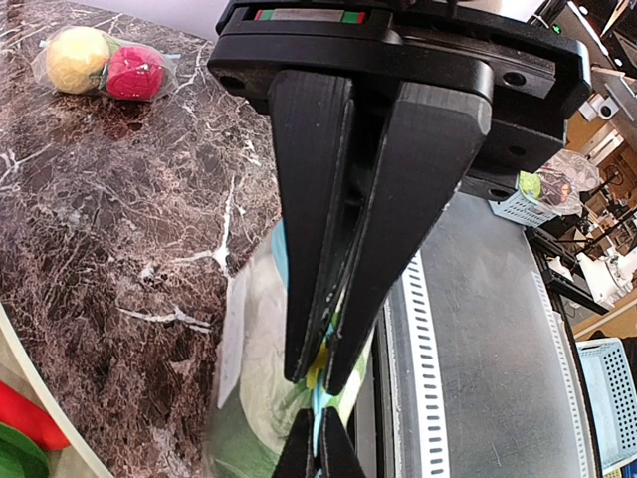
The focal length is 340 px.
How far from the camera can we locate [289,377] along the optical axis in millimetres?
88

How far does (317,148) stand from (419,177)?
0.022 metres

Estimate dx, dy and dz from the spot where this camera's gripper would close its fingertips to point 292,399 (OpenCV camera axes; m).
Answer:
(-0.008, -0.002, 0.011)

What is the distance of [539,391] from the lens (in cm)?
38.6

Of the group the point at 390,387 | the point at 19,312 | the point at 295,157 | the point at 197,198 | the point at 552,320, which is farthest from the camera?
the point at 552,320

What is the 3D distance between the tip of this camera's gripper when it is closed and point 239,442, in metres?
0.040

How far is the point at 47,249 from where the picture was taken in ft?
0.690

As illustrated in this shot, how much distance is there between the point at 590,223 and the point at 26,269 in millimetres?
5194

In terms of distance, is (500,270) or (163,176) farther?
(500,270)

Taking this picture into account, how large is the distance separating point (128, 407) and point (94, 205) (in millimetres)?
168

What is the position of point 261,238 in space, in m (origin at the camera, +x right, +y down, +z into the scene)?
(-0.046, -0.002, 0.319)

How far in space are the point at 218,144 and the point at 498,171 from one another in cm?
32.4

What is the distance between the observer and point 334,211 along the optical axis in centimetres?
7.4

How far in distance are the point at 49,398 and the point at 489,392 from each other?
0.415m

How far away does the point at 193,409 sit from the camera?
205 mm

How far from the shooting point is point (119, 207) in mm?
263

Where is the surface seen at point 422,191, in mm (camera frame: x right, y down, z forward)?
(22, -10, 65)

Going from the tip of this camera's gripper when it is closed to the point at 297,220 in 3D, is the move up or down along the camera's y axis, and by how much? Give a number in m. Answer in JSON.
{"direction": "up", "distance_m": 0.058}

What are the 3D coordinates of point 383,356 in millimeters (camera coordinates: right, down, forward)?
(69, 108, 304)

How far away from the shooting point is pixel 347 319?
0.076m

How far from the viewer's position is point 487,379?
350 millimetres

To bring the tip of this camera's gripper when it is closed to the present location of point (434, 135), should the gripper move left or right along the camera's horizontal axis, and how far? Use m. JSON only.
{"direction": "right", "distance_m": 0.022}

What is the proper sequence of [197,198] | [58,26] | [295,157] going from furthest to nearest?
[58,26] > [197,198] > [295,157]

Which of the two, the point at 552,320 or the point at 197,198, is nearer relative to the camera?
the point at 197,198

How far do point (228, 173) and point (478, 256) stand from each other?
1.278ft

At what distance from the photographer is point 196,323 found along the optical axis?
0.797 feet

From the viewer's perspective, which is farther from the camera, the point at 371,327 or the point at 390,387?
the point at 390,387
